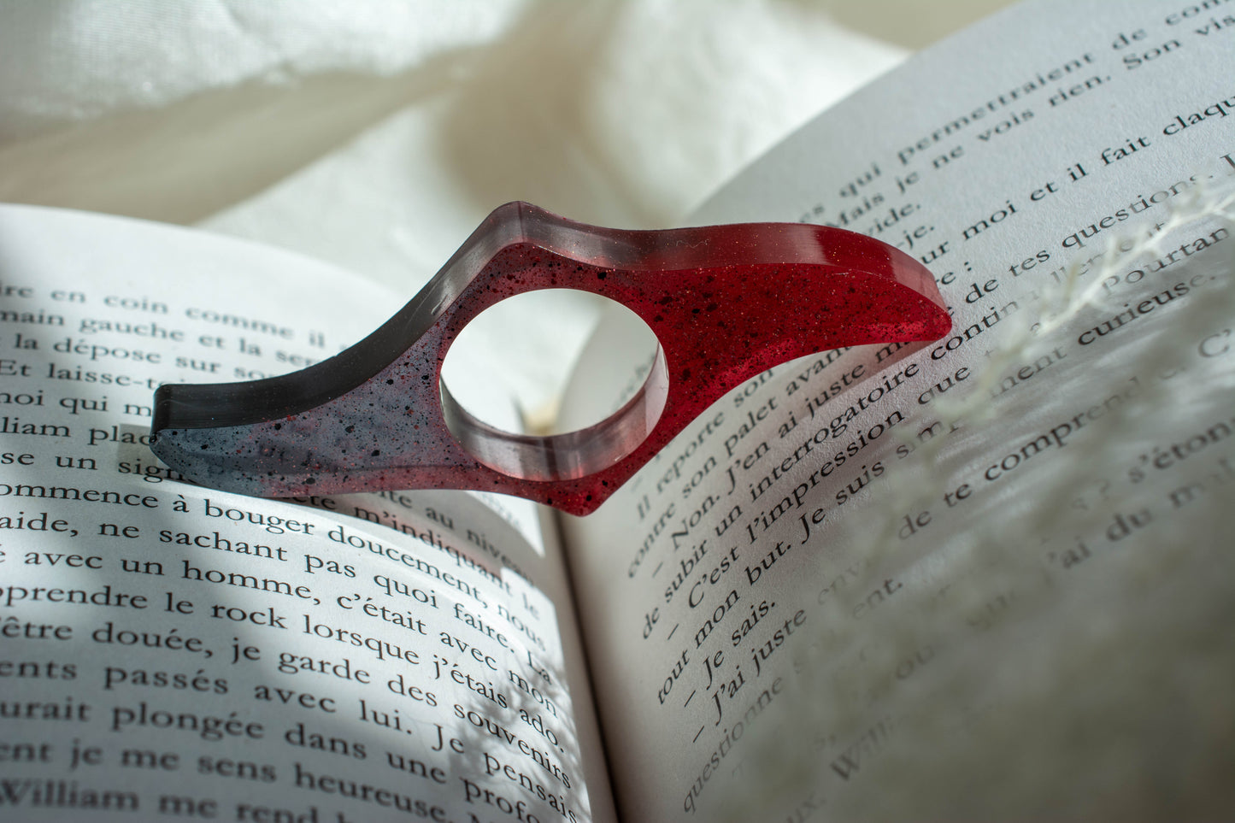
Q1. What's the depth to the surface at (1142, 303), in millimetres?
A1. 126 mm

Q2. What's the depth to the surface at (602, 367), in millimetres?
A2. 169 mm

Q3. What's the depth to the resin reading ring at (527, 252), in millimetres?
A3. 129 mm

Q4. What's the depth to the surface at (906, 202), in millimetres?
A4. 154 mm

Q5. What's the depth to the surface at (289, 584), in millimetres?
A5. 132 mm

